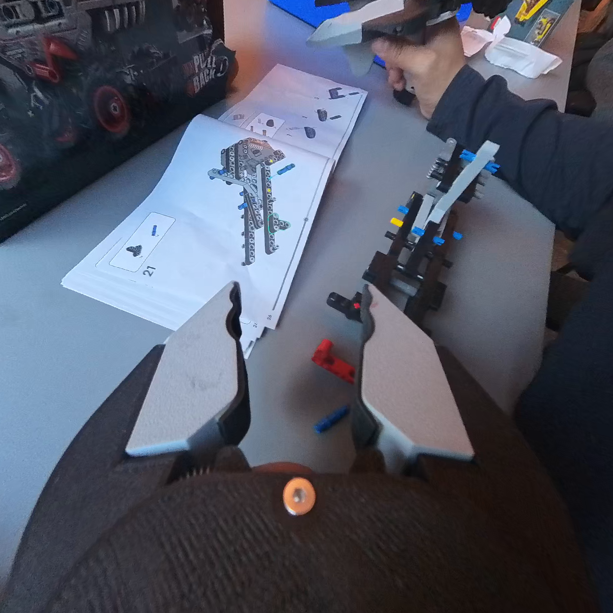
### Quick sanity check: the spot at pixel (295,431) more than 0.3 m out from the camera?
No

### How far is the spot at pixel (300,45) from me, looking through this camera in meters? Round it. Digits only.
0.41

### Tell me how much more distant the spot at pixel (539,270) is than the spot at pixel (423,431). (in meters) Round it. Digits only.
0.19

### Can you tell how much farther the camera is from the spot at pixel (586,70) than from the spot at pixel (436,101) in meters? Round it. Digits only.
0.43

### The spot at pixel (11,323) is how far from the camera in meters? Round it. Digits only.
0.15

